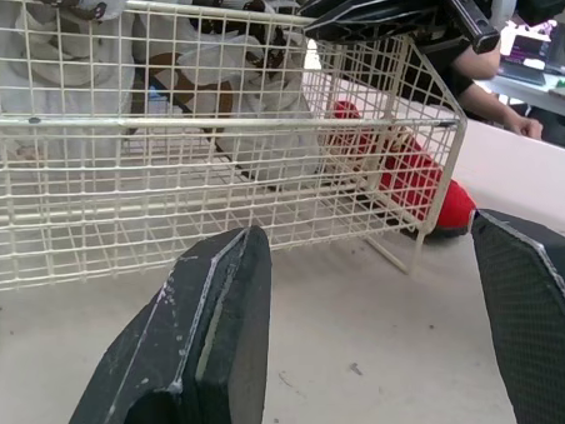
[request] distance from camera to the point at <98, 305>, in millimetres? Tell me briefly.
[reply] The camera sees the point at <98, 305> at a depth of 256 millimetres.
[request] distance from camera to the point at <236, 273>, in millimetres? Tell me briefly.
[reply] The camera sees the point at <236, 273> at a depth of 73 millimetres.
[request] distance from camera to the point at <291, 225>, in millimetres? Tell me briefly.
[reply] The camera sees the point at <291, 225> at a depth of 345 millimetres.
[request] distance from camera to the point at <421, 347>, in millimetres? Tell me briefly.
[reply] The camera sees the point at <421, 347> at a depth of 260 millimetres.
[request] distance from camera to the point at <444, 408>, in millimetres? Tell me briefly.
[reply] The camera sees the point at <444, 408> at a depth of 223 millimetres.
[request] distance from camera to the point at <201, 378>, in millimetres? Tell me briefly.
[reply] The camera sees the point at <201, 378> at a depth of 58 millimetres.
